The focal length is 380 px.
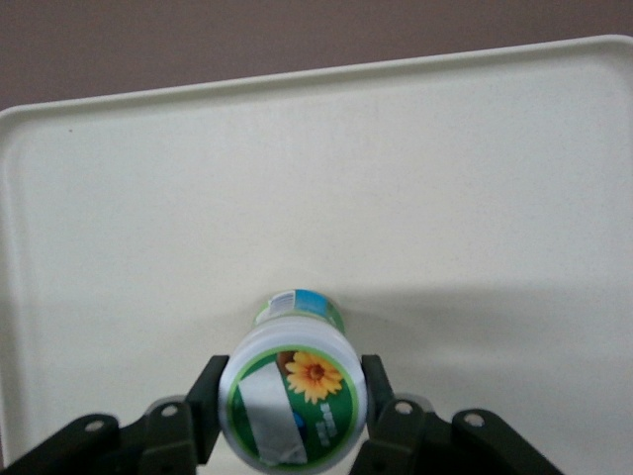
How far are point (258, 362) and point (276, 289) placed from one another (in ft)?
0.308

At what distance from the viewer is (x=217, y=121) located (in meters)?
0.221

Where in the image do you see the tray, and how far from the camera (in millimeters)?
[445, 178], 210 millimeters

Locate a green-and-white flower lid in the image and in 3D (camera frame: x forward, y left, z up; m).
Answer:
(294, 400), at (0.128, 0.009, -0.055)

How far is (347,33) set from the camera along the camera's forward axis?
0.213m

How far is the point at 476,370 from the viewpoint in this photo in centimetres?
21.2

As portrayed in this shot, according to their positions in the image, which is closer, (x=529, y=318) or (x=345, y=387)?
(x=345, y=387)

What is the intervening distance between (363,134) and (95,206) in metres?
0.165

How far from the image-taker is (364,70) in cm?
20.9

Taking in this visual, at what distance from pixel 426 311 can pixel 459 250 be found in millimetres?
38

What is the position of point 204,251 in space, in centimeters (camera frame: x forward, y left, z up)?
(22.3, 6.8, -0.8)

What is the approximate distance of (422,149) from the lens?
0.211 metres

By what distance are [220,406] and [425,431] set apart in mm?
68

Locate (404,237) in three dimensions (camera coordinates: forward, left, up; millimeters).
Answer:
(213, -46, 0)

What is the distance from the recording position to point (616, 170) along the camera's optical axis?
0.663ft

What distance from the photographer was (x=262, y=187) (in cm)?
21.9

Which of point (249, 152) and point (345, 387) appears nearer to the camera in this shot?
point (345, 387)

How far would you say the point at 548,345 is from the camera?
0.208 meters

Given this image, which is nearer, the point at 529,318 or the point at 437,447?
the point at 437,447
